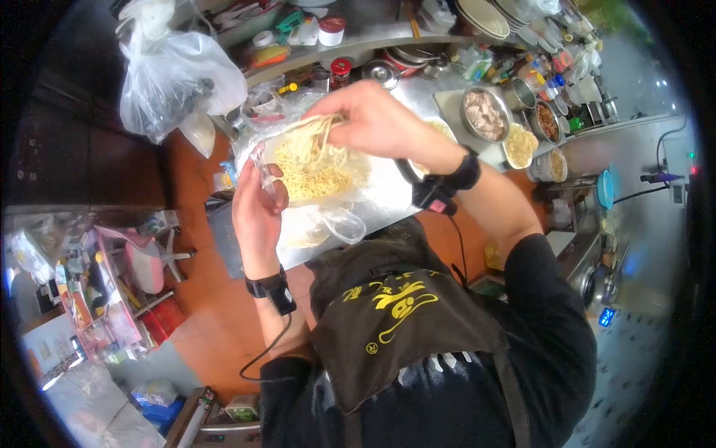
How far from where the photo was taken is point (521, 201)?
0.27 metres

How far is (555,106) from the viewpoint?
31.27 inches

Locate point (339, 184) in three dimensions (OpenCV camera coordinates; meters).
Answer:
(-0.045, -0.113, 0.612)

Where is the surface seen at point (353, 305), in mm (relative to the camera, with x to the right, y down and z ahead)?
(-4, 124, 346)

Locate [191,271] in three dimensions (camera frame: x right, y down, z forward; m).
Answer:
(-1.253, 0.338, 1.385)

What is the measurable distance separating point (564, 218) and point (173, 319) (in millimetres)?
3710

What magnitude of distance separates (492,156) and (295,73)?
0.84 metres

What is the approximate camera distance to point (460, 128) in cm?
80.1

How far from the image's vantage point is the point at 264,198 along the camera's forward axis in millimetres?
329

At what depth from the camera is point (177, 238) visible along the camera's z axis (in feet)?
4.41

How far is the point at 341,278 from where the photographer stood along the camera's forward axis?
1.512ft

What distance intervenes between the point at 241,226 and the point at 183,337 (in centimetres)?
183.5

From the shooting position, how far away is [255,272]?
0.31m

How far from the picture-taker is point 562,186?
1477mm

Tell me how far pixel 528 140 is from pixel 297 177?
3.040 ft

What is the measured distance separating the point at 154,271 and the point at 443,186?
1.55 m

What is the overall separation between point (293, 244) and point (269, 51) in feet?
1.78

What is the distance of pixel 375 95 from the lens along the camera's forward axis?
0.630 ft
